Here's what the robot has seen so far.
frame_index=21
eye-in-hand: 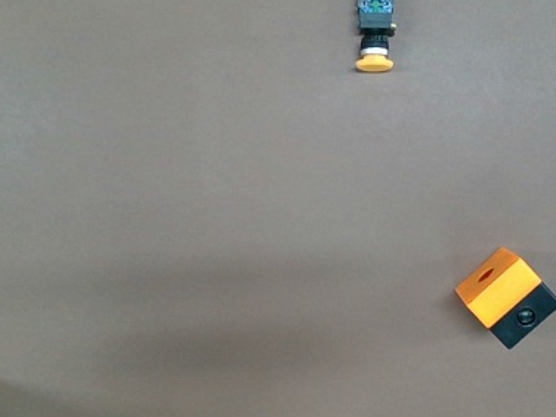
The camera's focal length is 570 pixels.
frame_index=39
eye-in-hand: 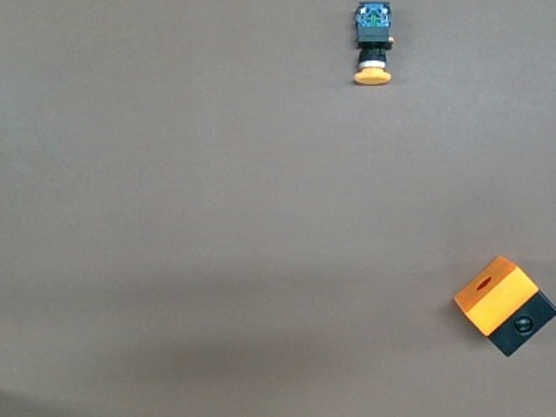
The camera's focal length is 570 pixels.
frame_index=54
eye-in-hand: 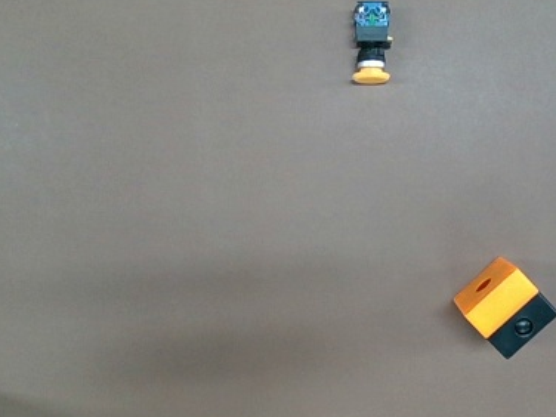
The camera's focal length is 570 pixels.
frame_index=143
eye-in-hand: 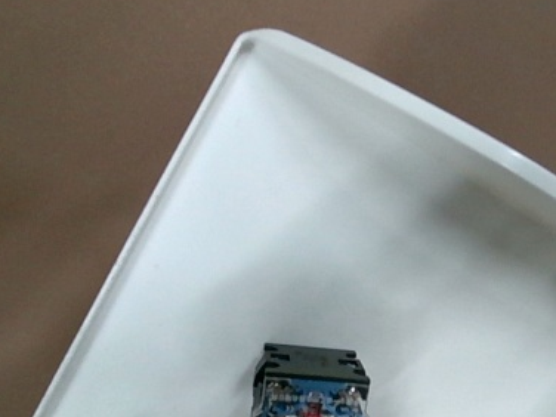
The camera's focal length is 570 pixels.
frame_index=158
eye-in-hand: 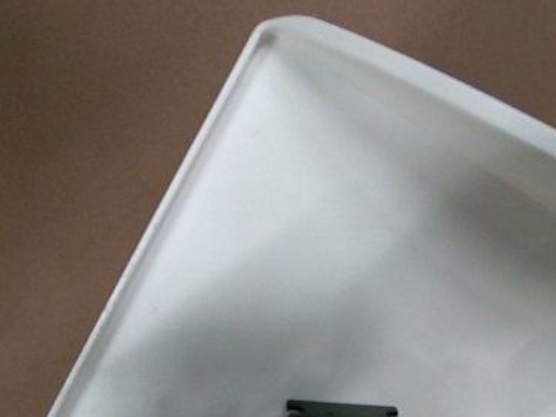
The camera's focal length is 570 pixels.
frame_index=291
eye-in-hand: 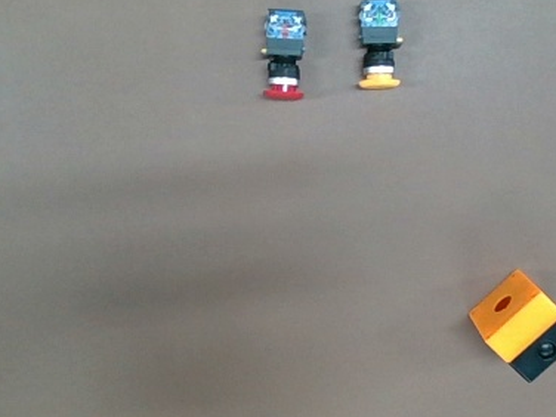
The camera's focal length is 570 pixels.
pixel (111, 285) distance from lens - 0.623 metres
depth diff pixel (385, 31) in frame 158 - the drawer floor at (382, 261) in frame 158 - 0.132 metres
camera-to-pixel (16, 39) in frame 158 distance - 0.286 metres
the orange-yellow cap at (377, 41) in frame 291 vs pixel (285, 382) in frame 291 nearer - The orange-yellow cap at (377, 41) in frame 291
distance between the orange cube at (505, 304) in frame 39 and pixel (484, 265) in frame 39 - 0.078 metres
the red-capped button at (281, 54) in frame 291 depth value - 0.532 metres
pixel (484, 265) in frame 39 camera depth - 0.620 metres
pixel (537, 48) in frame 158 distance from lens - 0.293 metres
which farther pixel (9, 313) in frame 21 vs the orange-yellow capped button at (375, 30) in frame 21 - Pixel (9, 313) in frame 21
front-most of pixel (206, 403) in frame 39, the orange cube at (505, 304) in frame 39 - The orange cube at (505, 304) in frame 39
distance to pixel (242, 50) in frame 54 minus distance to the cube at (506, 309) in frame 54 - 0.089 metres
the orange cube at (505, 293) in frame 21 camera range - 0.543 metres
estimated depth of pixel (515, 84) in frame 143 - 0.330 metres
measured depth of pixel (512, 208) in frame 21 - 0.604 metres
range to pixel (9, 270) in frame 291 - 0.630 metres
